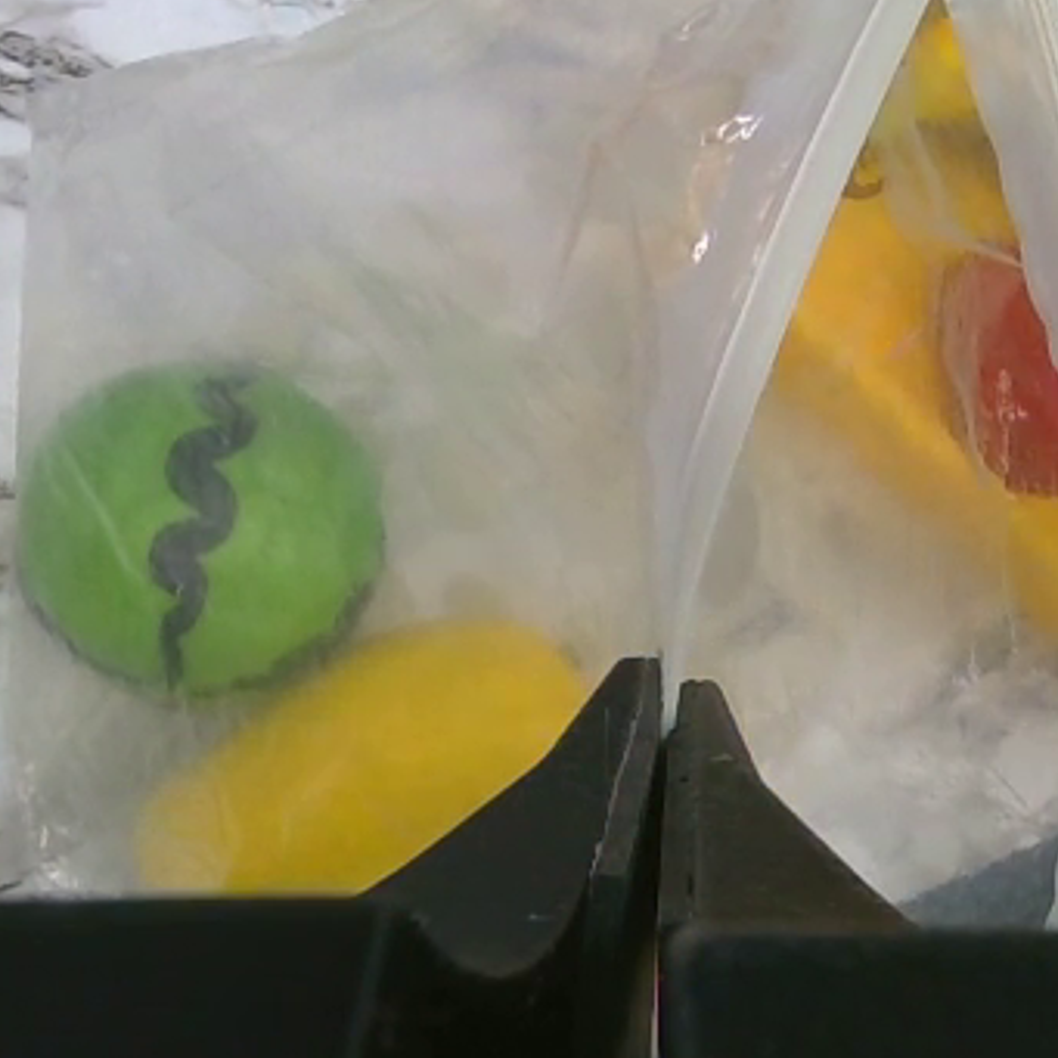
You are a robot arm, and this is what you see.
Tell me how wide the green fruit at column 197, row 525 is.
I'd say 90 mm.
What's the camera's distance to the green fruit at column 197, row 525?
Approximately 305 mm.
